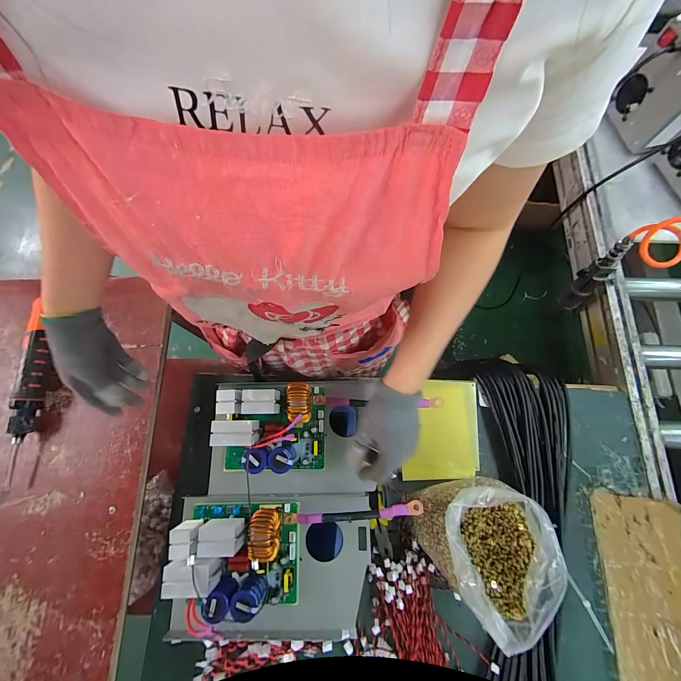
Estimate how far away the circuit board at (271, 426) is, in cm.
43.1
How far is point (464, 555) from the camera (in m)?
0.367
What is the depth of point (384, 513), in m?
0.406
